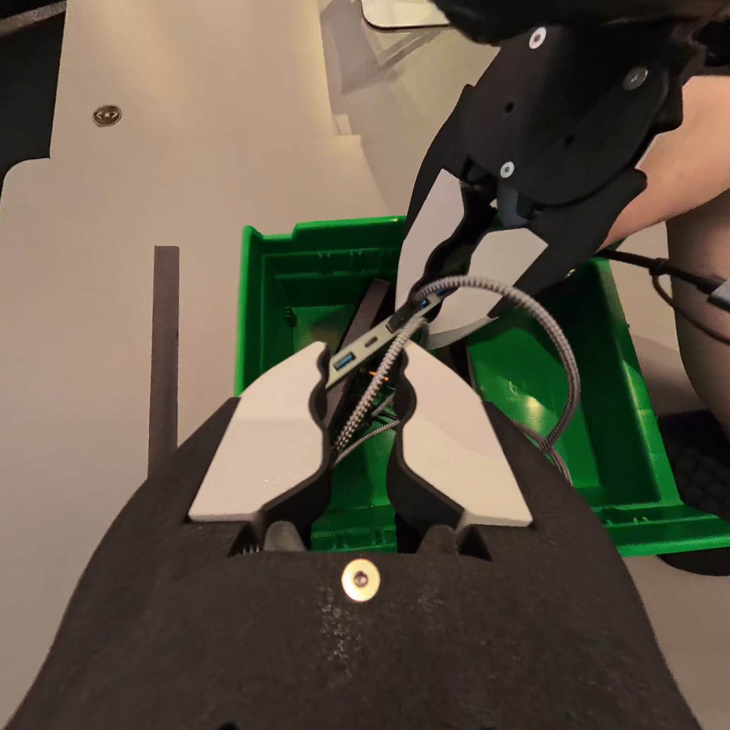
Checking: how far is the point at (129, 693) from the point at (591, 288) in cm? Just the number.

33.7

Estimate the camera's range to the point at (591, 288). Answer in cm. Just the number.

26.5

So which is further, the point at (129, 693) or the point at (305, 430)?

point at (305, 430)

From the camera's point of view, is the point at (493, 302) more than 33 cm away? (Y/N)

N

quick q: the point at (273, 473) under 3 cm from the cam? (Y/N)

N

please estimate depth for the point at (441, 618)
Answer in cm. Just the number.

4.5

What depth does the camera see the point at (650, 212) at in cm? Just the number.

13.7

